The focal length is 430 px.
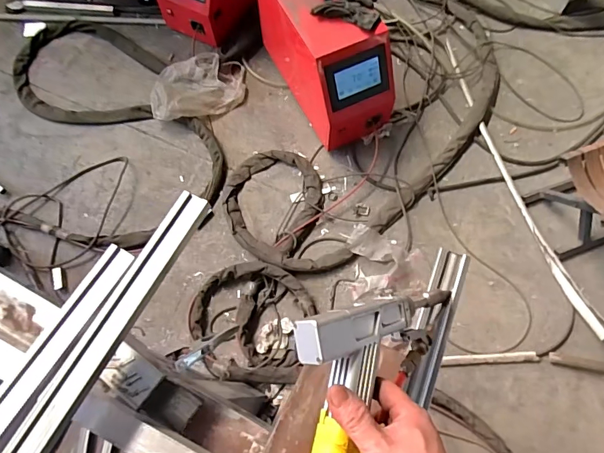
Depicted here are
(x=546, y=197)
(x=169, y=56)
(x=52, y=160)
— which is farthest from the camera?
(x=169, y=56)

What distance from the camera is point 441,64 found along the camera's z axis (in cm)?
161.8

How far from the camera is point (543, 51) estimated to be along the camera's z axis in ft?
5.331

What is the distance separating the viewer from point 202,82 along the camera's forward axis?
1.573 meters

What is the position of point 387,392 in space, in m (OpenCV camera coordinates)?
(0.079, 0.155, 0.395)

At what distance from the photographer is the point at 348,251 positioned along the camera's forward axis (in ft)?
4.503

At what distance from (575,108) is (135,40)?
1.703 meters

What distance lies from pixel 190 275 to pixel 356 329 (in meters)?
1.047

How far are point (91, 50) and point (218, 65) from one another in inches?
20.89

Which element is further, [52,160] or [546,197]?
[52,160]

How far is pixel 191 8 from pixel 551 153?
1.393m

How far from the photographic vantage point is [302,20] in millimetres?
1275

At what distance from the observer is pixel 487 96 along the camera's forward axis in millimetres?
1540

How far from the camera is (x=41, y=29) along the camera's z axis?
1.729 meters

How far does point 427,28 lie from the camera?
5.480 ft

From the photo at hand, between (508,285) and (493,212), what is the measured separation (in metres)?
0.252

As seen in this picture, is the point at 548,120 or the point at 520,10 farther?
the point at 520,10

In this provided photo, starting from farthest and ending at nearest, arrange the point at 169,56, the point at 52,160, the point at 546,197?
1. the point at 169,56
2. the point at 52,160
3. the point at 546,197

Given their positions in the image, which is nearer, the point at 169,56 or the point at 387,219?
the point at 387,219

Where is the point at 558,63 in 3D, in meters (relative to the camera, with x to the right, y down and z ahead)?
(0.978, -0.624, 1.607)

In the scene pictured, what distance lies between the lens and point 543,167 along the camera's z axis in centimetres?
144.0

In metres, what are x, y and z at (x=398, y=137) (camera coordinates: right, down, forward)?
(0.345, -0.317, 1.513)

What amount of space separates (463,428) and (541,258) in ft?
1.881
